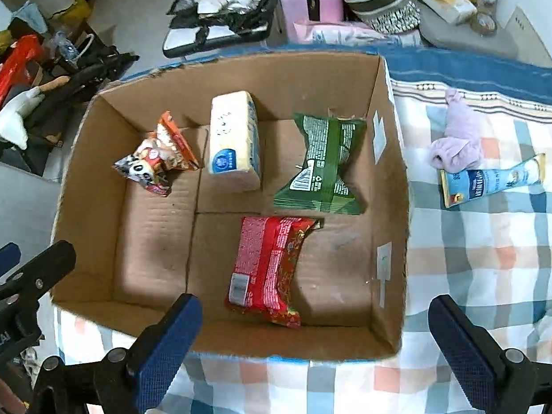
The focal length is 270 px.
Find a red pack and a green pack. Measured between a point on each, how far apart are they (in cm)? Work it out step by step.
Red pack: at (270, 242), depth: about 24.5 cm
Green pack: at (332, 139), depth: about 25.4 cm
Gap across the image: about 11.1 cm
Depth gap = 25.4 - 24.5 = 0.9 cm
Total distance = sqrt(gap across the image^2 + depth gap^2) = sqrt(11.1^2 + 0.9^2) = 11.1 cm
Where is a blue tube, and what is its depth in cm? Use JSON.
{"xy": [470, 183], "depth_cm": 27.0}
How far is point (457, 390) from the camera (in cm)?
23.6
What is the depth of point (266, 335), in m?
0.208
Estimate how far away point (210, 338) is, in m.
0.187
